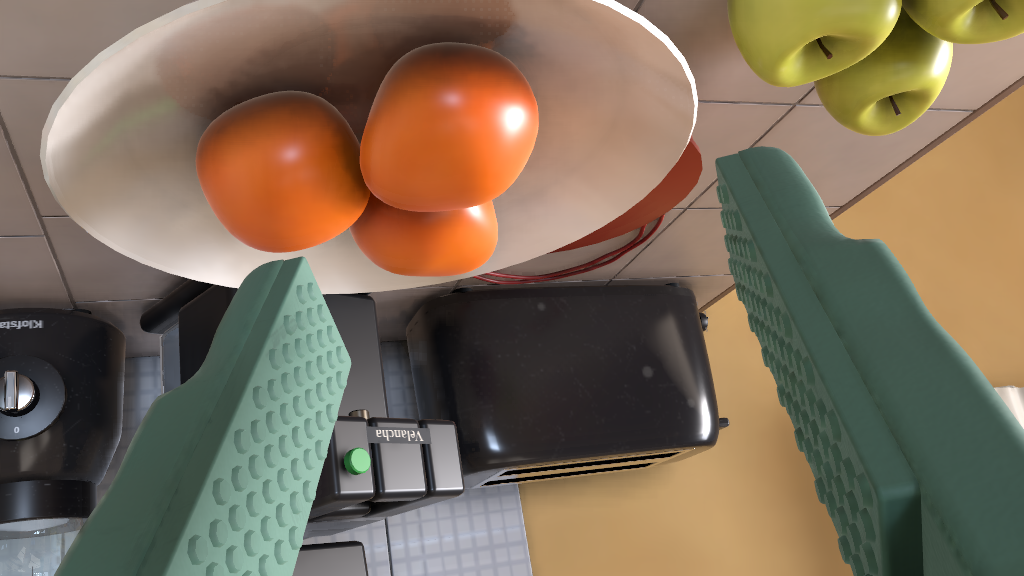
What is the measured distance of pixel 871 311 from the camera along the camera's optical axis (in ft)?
0.292

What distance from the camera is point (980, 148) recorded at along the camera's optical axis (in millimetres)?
1467

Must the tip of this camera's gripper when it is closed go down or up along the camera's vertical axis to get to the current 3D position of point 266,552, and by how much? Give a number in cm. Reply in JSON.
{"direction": "down", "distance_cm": 3.9}

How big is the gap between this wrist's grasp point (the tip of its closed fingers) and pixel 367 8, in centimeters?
21.0

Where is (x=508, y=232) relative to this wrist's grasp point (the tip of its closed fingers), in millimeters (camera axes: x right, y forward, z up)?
(-3, 344, 24)

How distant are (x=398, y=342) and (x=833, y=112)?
61.0 centimetres

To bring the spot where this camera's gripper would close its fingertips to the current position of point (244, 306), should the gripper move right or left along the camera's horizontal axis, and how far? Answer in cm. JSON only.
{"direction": "left", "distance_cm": 4.0}

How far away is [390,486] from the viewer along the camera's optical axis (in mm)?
625

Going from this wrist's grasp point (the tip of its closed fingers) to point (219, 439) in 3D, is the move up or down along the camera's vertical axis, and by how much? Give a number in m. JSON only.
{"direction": "down", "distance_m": 0.024}

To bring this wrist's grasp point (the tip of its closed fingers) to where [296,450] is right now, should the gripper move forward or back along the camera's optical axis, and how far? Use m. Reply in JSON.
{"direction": "back", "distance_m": 0.026}

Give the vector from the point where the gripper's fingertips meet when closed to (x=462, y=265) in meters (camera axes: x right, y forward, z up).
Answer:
(-0.025, 0.273, 0.004)

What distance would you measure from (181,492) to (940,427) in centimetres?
7.5

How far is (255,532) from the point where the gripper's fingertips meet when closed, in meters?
0.065

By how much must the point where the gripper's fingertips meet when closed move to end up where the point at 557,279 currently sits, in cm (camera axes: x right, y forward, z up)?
(4.6, 77.4, 0.2)

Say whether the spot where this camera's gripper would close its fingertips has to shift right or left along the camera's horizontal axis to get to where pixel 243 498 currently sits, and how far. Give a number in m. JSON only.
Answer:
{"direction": "left", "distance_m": 0.033}

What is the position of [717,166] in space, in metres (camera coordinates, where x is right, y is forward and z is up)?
(0.030, 0.128, 0.018)

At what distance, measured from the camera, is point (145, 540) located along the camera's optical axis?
0.289ft

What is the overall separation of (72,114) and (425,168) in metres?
0.125

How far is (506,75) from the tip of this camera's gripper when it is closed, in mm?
204

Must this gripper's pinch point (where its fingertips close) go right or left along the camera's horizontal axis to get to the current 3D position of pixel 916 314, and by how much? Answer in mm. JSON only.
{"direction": "right", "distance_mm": 39}
